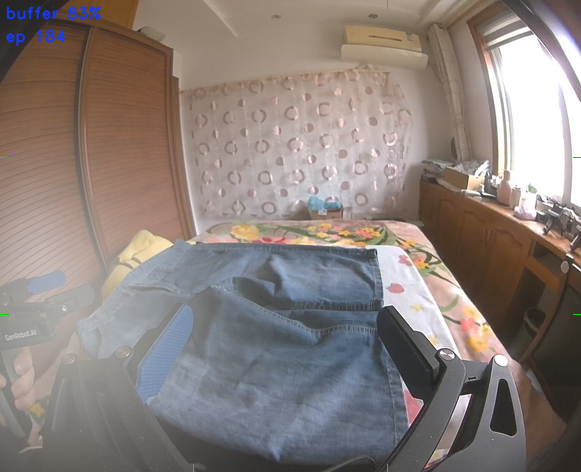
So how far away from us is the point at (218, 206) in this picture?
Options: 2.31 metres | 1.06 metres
2.31 metres

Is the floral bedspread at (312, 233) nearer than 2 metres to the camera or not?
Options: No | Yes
Yes

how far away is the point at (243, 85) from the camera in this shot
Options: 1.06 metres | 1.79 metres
1.79 metres

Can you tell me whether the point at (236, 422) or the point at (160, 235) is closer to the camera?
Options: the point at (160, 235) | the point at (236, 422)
the point at (236, 422)

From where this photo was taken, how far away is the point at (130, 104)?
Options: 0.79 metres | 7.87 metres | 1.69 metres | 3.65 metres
0.79 metres

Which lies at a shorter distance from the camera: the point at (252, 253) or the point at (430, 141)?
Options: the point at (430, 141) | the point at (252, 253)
the point at (252, 253)

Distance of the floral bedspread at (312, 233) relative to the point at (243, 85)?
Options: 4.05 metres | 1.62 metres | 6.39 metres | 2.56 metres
1.62 metres

